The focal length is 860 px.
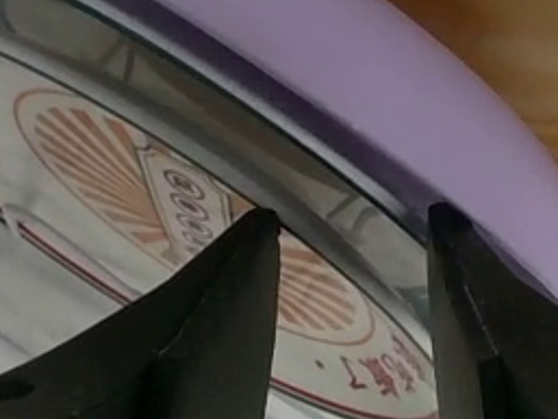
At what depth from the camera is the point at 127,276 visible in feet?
0.952

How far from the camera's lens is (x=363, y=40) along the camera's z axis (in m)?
0.129

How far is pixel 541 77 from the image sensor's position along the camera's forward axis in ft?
0.682

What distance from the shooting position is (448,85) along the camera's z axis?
0.137 meters

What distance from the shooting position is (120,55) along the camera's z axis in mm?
153

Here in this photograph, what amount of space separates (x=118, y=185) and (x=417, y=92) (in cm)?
10.8

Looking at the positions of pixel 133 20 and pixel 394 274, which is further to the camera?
pixel 394 274

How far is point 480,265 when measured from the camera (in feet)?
0.362

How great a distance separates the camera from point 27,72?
0.603 ft

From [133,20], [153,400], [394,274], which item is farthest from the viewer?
[394,274]

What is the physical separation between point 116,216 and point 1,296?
0.103m

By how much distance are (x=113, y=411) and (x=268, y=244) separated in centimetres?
6.3

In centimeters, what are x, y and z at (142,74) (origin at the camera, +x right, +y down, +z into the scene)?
(-2.4, -2.4, 15.3)

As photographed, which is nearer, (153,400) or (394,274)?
(153,400)

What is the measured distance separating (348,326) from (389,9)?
9.5 centimetres

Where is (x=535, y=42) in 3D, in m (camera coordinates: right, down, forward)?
(0.063, -0.041, 0.202)

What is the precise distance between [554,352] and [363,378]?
15.7 centimetres

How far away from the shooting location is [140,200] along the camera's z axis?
0.221 metres

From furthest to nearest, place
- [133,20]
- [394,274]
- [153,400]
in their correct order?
[394,274]
[133,20]
[153,400]

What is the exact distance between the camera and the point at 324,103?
123 mm

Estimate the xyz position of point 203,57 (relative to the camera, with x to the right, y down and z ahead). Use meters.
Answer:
(-0.012, -0.024, 0.133)

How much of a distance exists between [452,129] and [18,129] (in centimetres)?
12.4
